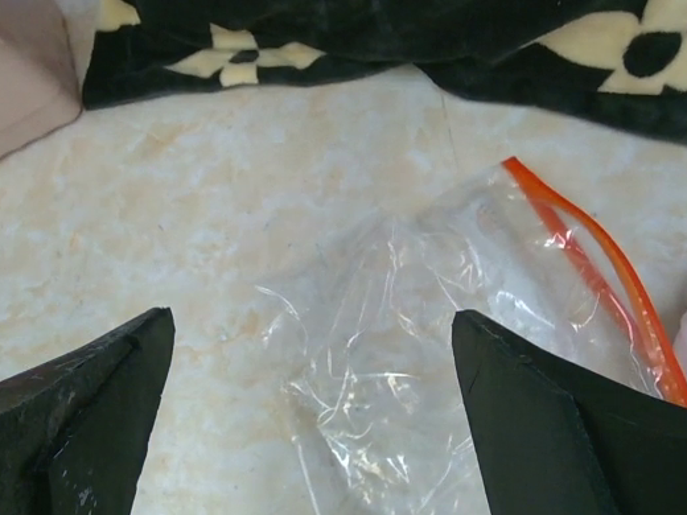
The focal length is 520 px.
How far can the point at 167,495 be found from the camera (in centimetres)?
38.1

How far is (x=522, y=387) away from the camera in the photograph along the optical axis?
101 millimetres

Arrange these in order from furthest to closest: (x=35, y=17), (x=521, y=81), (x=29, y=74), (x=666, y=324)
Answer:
1. (x=35, y=17)
2. (x=29, y=74)
3. (x=521, y=81)
4. (x=666, y=324)

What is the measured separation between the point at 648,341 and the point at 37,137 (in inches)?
22.26

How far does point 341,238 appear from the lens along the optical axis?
1.358ft

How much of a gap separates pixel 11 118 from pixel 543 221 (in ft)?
1.578

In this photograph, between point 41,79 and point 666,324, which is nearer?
point 666,324

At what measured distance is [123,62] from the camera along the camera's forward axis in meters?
0.517

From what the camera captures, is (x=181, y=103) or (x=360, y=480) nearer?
(x=360, y=480)

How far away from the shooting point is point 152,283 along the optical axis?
0.439 meters

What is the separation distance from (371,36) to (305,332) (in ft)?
0.757

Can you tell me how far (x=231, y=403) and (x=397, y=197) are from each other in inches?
8.05

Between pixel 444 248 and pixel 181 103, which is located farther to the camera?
pixel 181 103

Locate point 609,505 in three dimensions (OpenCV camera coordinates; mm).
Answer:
(37, 34, 73)

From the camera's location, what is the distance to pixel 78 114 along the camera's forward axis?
51.0cm

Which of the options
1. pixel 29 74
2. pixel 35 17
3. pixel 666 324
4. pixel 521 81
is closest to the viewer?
pixel 666 324

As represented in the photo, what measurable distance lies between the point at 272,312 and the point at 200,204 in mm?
124

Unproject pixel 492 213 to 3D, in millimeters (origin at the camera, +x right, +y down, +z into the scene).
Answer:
(112, -34, 393)

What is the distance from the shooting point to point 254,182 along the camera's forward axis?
0.447 m

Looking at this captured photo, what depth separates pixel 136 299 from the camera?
0.438 meters

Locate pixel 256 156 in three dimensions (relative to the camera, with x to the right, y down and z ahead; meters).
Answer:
(-0.077, -0.090, 0.455)

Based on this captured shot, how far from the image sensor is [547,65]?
37.1cm

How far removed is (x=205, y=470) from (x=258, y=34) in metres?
0.372
